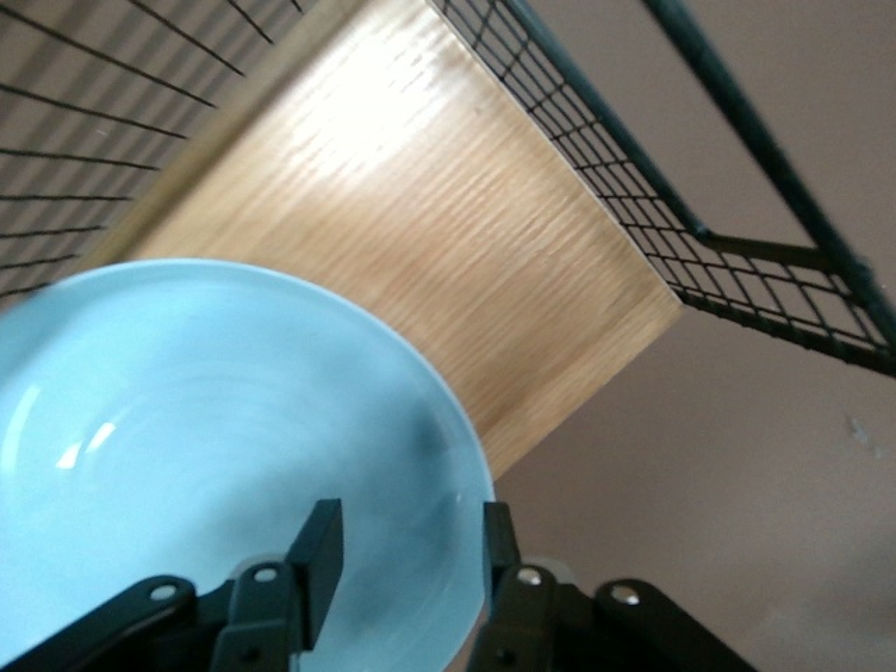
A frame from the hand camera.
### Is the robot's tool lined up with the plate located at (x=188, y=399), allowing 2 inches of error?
no

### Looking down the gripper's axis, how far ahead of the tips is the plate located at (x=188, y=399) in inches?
0.7

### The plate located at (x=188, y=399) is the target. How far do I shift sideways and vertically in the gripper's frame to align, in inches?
left by 3.0 and up by 1.5

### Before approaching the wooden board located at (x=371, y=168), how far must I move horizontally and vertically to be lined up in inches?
left by 0.6 and up by 4.4

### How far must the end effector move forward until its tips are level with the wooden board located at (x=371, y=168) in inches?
0.8

